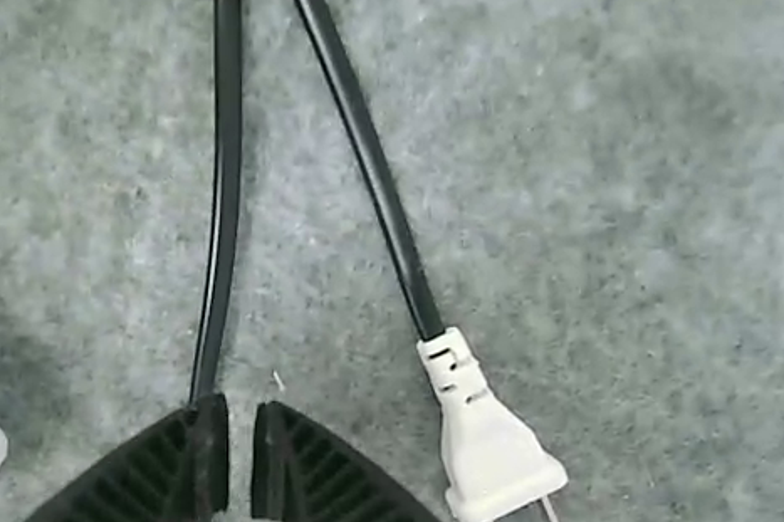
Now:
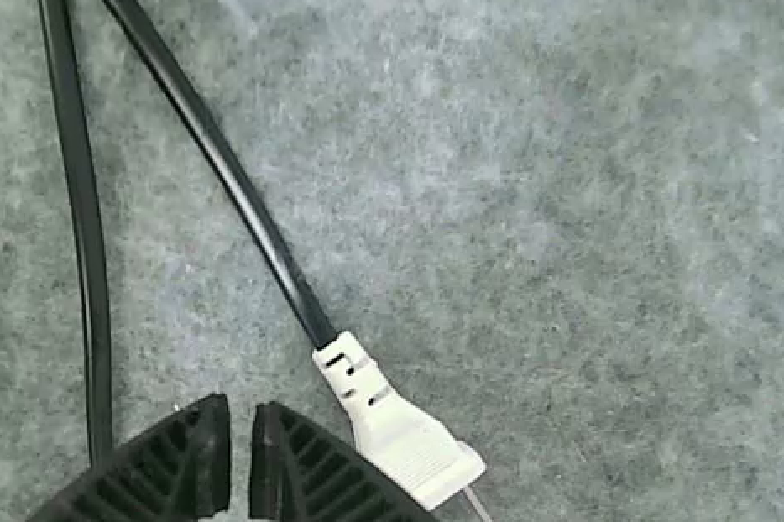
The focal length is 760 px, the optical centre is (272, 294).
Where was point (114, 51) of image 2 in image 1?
[282, 15]
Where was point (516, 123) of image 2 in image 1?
[654, 149]
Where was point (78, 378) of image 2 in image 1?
[187, 332]
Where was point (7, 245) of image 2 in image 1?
[141, 192]
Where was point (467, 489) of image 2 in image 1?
[545, 498]
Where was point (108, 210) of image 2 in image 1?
[245, 172]
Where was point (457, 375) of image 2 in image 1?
[549, 385]
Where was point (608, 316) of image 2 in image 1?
[704, 351]
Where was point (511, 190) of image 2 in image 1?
[636, 215]
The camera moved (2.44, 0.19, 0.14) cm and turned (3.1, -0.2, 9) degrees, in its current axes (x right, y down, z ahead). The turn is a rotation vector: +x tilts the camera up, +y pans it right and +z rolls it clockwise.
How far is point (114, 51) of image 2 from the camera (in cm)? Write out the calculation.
In image 1: (282, 15)
Lens distortion: small
Without the rotation = (282, 15) rotated by (-3.1, 0.2, -9) degrees = (245, 62)
Shift in x = 245 − 114 = 131 px
Pixels from centre = 245 − 272 = -27 px
Depth = (focal length × move right − pixels from centre × move ahead) ÷ shift = (760 × 2.44 − (-27) × 0.14) ÷ 131 = (1854.4 − (-3.78)) ÷ 131 = 1858.18 ÷ 131 = 14.2 cm
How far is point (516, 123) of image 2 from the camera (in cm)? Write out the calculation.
In image 1: (654, 149)
Lens distortion: small
Without the rotation = (654, 149) rotated by (-3.1, 0.2, -9) degrees = (629, 133)
Shift in x = 629 − 516 = 113 px
Pixels from centre = 629 − 272 = 357 px
Depth = (focal length × move right − pixels from centre × move ahead) ÷ shift = (760 × 2.44 − 357 × 0.14) ÷ 113 = (1854.4 − 49.98) ÷ 113 = 1804.42 ÷ 113 = 16.0 cm
